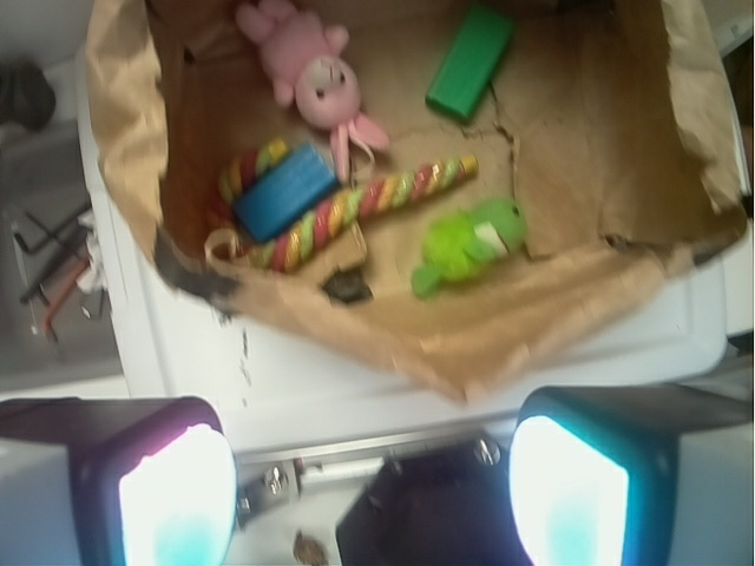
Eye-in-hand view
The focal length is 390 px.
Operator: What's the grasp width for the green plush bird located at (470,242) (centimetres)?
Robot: Approximately 3.6cm.
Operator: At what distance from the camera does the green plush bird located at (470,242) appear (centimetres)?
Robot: Looks like 20.8cm.
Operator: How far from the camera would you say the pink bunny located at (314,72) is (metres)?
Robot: Roughly 0.198m from the viewpoint.
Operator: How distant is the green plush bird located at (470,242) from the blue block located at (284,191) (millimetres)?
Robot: That's roughly 108mm.
